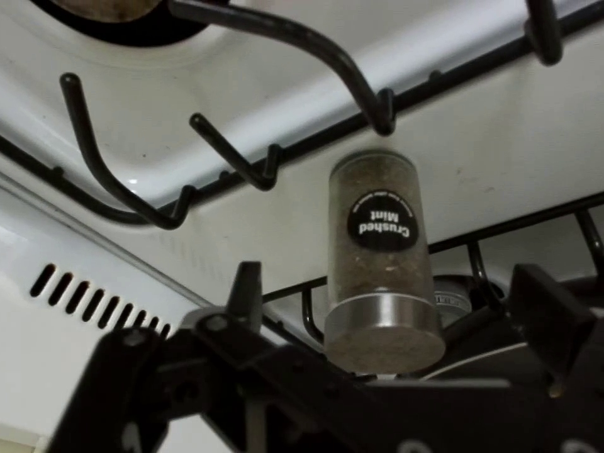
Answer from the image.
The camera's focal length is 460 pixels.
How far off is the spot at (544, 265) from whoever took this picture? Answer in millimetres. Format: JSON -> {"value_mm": 305}
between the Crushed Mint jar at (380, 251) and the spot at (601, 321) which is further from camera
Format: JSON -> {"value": "Crushed Mint jar at (380, 251)"}
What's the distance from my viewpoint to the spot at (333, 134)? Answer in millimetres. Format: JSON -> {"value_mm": 210}
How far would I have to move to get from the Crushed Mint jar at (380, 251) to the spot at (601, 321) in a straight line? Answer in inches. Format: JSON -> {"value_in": 3.0}
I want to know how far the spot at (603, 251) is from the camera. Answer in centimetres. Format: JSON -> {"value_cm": 23.2}
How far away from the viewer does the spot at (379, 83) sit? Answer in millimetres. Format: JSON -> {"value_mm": 200}
